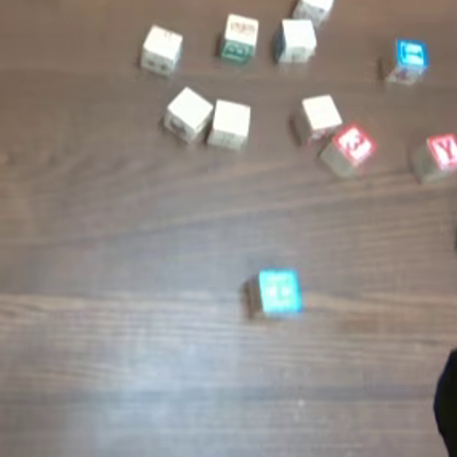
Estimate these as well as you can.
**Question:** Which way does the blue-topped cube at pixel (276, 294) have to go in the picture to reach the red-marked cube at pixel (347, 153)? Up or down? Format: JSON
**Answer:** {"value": "up"}

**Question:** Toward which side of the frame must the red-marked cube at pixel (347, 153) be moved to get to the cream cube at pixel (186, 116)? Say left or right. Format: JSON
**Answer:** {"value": "left"}

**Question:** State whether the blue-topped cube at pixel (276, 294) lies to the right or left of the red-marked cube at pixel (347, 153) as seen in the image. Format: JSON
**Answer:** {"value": "left"}

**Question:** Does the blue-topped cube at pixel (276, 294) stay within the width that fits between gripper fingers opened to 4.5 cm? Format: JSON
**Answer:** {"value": true}

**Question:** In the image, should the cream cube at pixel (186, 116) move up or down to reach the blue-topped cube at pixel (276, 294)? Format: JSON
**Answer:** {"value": "down"}

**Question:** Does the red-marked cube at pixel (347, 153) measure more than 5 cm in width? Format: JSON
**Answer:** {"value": false}

